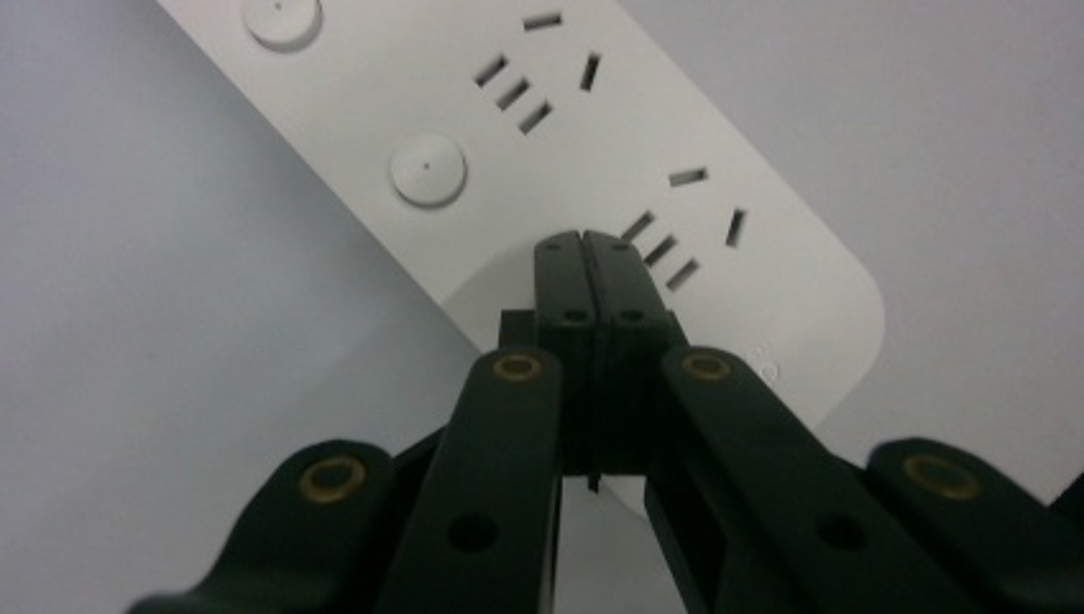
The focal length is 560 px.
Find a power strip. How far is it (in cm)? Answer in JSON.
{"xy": [499, 121], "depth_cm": 10.9}
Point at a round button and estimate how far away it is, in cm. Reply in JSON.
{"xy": [428, 159], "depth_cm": 10.7}
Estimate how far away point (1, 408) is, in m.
0.13
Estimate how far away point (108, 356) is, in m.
0.13
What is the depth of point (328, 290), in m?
0.14
